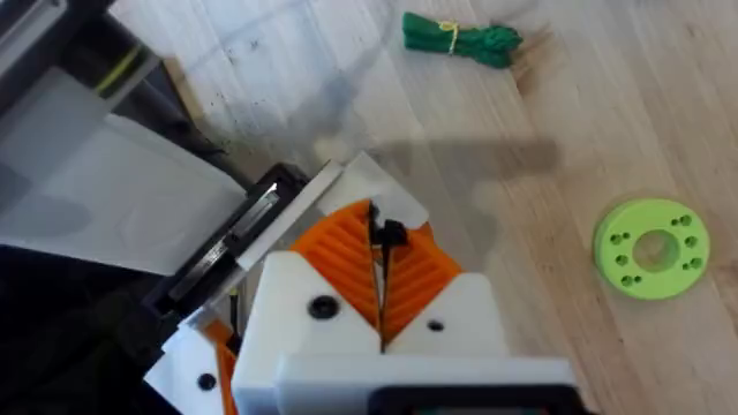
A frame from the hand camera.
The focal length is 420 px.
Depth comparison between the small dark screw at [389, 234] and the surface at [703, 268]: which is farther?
The surface at [703, 268].
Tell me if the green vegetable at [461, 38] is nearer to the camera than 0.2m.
No.
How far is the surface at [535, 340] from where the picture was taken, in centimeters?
39.7cm.
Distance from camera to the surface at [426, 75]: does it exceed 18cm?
Yes.
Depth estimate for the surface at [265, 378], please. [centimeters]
11.3cm.
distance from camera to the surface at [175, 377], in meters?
0.236m.
